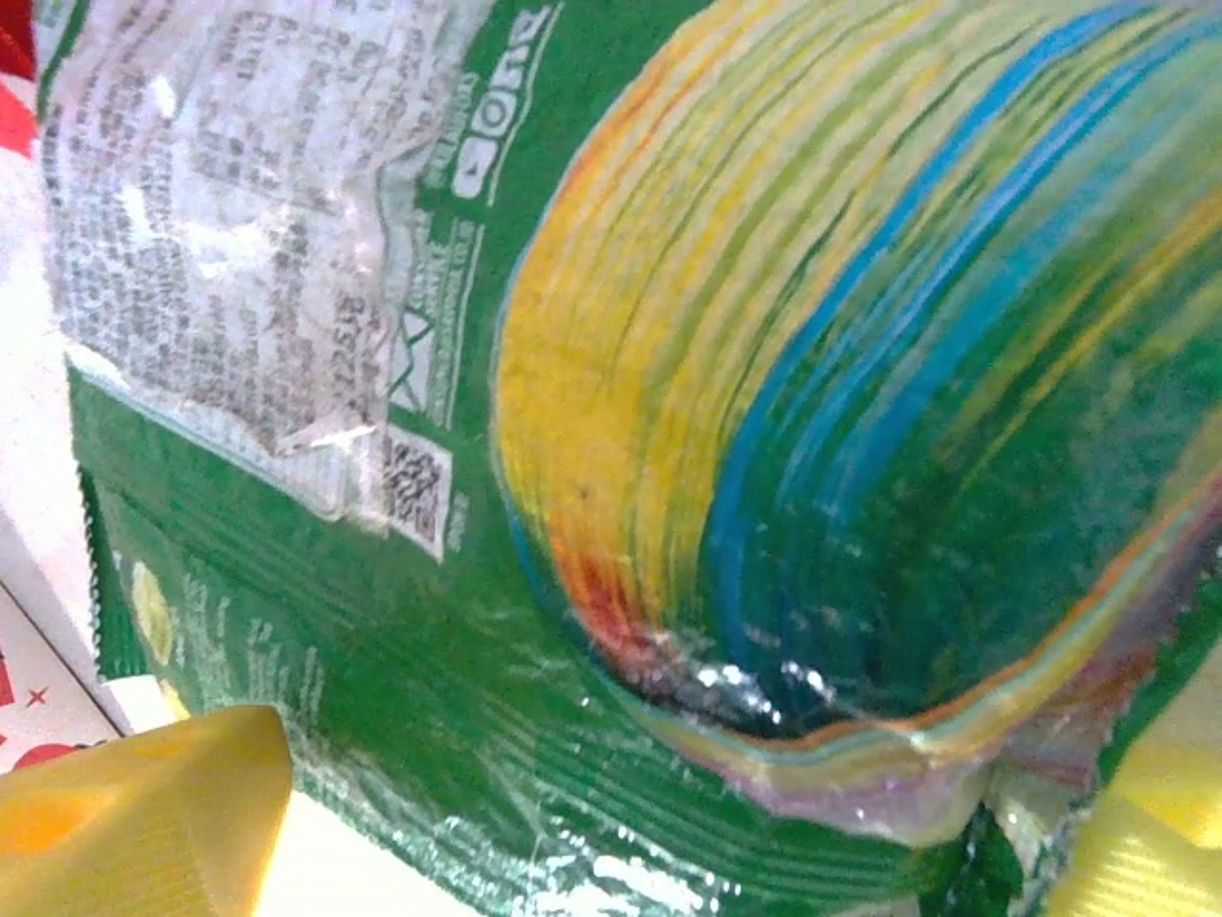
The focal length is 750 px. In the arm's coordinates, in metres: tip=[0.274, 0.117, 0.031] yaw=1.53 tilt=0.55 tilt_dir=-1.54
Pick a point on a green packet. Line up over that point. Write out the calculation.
Green packet: at (669, 419)
Where the gripper would land: (614, 743)
Offset right in the picture ≈ 0.013 m
Offset up in the picture ≈ 0.053 m
Picture right, in the arm's axes = (cos(yaw), sin(yaw)) = (cos(1.53), sin(1.53)) = (0.041, 0.999)
Picture up, in the arm's axes = (-sin(yaw), cos(yaw)) = (-0.999, 0.041)
Move = offset right × picture right + offset up × picture up = 0.013 × (0.041, 0.999) + 0.053 × (-0.999, 0.041) = (-0.052, 0.015) m
Target = tip + move = (0.274, 0.117) + (-0.052, 0.015) = (0.222, 0.132) m
Length of the move = √((-0.052)² + 0.015²) = 0.054 m
Lined up already (within 0.02 m)? 0.054 ≥ 0.02, so no
